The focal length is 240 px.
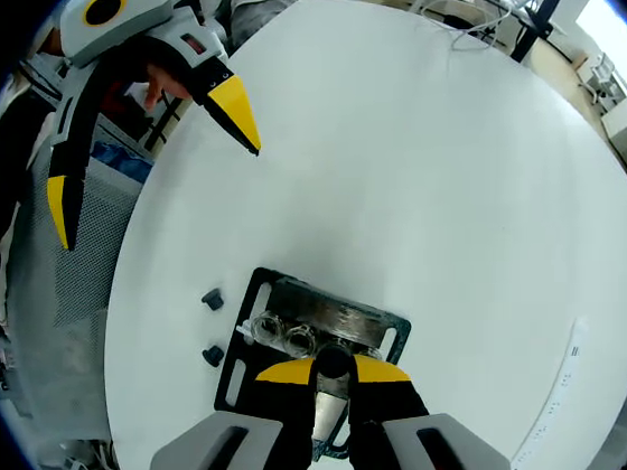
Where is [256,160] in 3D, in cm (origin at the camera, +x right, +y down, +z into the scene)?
(-5.5, -7.2, 21.8)

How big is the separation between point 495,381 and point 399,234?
0.187 metres

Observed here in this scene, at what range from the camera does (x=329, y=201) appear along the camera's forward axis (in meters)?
0.203

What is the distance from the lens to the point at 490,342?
162 millimetres

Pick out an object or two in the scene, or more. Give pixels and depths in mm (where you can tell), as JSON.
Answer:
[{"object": "dark vise", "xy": [392, 327]}, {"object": "dark rubber stopper", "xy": [334, 360], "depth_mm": 115}]

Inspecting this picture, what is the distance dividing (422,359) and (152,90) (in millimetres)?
314

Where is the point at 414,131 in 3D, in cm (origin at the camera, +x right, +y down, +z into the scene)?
(10.2, -10.8, 21.2)

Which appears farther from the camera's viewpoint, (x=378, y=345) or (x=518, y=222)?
(x=518, y=222)

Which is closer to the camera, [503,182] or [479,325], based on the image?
[479,325]

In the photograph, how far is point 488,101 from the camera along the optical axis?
8.54 inches

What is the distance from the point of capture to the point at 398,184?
201mm

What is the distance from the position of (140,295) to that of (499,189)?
0.400m

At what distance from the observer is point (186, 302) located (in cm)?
19.5

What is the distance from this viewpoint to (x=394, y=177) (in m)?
0.203

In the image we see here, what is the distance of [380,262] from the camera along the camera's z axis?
0.618ft

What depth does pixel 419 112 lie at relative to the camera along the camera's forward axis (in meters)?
0.217

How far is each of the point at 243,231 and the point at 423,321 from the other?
17.4 cm
